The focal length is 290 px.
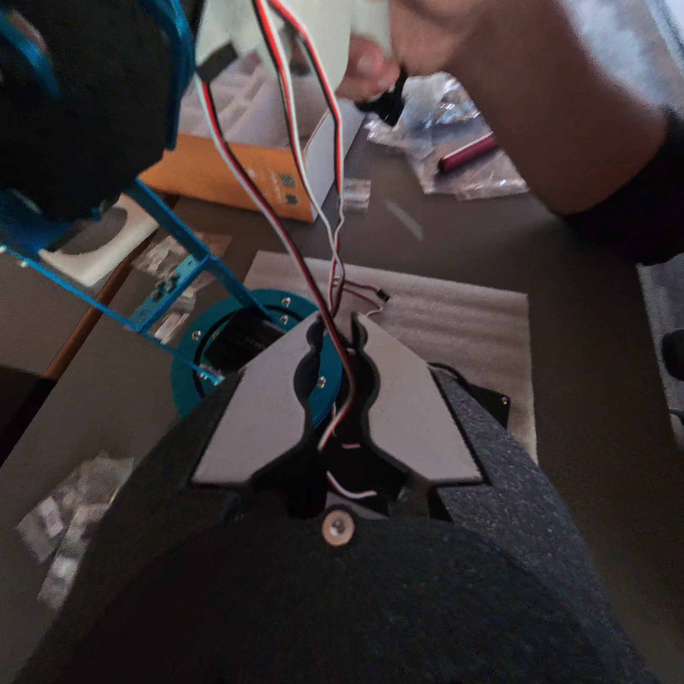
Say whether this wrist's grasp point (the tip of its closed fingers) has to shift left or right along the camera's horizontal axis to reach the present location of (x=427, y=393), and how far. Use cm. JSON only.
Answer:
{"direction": "right", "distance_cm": 2.6}

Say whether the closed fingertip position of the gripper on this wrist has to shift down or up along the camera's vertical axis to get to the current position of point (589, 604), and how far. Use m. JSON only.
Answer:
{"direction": "down", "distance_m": 0.056}

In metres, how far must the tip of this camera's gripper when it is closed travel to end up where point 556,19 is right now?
0.261

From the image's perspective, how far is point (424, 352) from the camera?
0.946 ft

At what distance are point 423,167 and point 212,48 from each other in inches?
15.21

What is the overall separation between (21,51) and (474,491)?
10.8cm

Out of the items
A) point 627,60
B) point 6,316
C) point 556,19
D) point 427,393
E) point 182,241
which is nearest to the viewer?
point 427,393

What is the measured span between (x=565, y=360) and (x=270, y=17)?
1.106 feet

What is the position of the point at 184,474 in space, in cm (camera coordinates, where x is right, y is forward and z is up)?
(-3.5, 6.4, -3.0)

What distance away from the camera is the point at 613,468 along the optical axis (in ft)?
0.807

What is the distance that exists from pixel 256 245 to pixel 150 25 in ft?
1.012

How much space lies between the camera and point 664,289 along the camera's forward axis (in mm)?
1105

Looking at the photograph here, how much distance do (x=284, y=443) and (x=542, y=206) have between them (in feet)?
1.501

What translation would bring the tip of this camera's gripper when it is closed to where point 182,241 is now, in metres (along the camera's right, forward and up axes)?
(-0.086, 0.002, 0.040)

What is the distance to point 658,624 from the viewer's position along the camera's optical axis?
204 millimetres

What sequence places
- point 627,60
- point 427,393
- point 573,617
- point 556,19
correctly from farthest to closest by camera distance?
point 627,60 → point 556,19 → point 427,393 → point 573,617

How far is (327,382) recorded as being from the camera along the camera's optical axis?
0.197 m

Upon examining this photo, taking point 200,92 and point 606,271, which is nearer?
point 200,92

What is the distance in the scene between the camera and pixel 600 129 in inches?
9.82

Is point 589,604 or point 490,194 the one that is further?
point 490,194

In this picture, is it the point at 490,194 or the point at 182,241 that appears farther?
the point at 490,194

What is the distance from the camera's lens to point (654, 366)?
11.18 inches

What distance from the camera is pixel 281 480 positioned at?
68 mm

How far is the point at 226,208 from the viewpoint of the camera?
381 mm

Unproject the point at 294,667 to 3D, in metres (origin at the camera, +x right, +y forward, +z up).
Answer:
(-0.006, 0.038, -0.042)

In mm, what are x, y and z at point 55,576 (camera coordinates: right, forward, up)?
(-219, 219, -179)

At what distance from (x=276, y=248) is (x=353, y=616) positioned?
0.356 m
